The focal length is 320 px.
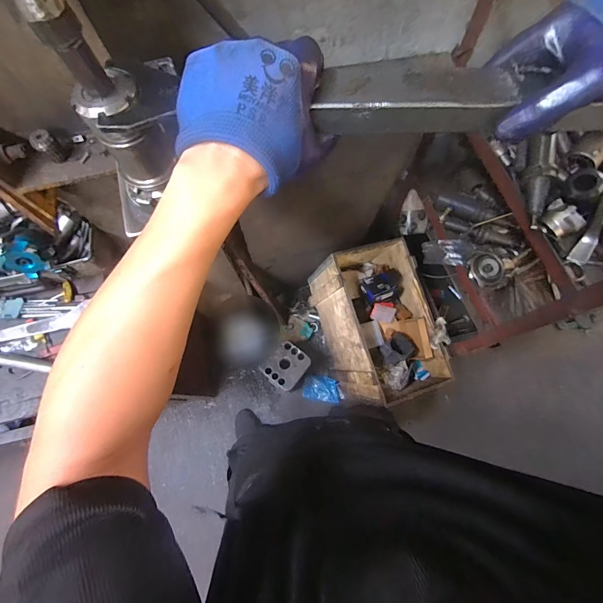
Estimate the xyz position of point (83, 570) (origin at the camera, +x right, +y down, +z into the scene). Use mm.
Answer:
(-118, 145, 174)

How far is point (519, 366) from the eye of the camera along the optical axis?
134.8 cm

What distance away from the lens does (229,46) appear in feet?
0.702

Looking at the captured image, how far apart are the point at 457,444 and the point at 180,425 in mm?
1171

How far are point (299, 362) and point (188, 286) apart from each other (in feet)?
3.436

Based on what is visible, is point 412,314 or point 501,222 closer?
point 501,222

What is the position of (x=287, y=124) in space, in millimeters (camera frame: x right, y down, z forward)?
(-10, -128, 229)

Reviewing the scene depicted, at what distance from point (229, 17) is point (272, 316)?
924 millimetres

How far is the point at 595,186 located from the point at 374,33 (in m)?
0.561

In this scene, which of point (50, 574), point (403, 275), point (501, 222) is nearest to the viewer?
point (50, 574)

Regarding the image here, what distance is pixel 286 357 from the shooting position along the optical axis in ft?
4.184

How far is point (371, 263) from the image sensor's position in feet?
4.420

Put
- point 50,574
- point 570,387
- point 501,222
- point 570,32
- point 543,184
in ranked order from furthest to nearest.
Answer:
point 570,387 → point 501,222 → point 543,184 → point 570,32 → point 50,574

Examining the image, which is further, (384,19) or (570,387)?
(570,387)

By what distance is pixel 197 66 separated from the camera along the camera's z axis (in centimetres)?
22.1

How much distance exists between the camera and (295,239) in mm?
1020

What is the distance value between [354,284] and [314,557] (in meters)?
1.027

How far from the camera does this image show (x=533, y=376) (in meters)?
1.321

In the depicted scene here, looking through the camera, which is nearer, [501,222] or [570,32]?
[570,32]

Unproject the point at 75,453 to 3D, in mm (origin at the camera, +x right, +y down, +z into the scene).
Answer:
(-147, 98, 209)

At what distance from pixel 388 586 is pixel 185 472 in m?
1.341

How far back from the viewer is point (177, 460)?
1.318 metres

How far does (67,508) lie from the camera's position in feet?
0.618
